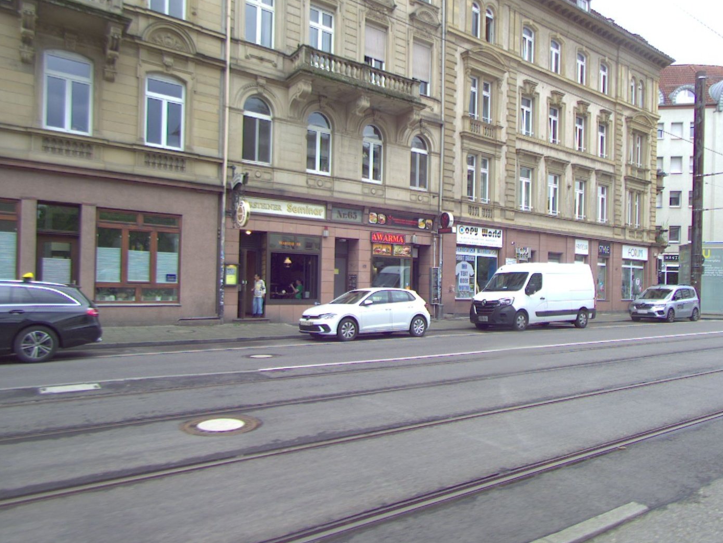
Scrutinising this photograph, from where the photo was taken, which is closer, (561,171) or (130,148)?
(130,148)

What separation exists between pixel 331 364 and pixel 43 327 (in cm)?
550

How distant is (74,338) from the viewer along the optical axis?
9.99 metres

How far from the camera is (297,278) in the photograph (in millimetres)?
19810

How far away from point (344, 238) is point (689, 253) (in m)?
20.0

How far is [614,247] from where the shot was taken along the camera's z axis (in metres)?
30.1

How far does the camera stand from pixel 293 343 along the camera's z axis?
12.1m

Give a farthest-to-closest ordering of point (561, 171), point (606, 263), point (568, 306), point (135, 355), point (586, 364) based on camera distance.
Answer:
1. point (606, 263)
2. point (561, 171)
3. point (568, 306)
4. point (135, 355)
5. point (586, 364)

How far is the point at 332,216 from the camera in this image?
19333 mm

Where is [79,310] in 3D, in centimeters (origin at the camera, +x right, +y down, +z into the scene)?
(-544, 72, 1013)

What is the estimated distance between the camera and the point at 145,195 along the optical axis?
1562 centimetres

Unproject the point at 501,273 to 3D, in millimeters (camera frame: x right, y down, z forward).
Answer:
(5545, 97, 20121)

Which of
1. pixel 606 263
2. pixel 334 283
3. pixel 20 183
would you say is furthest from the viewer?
pixel 606 263

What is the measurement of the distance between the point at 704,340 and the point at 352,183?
12.5 m

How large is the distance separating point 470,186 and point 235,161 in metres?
11.3

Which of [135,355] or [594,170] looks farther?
[594,170]

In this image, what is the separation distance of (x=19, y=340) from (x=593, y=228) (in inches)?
1088

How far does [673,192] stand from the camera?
148ft

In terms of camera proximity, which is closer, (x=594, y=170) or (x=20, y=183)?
(x=20, y=183)

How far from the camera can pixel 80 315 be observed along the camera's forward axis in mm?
10081

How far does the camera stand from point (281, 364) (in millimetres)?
8748

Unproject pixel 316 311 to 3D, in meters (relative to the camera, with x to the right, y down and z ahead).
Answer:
(-1.19, 1.04, 13.82)

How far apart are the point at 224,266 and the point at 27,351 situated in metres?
7.76
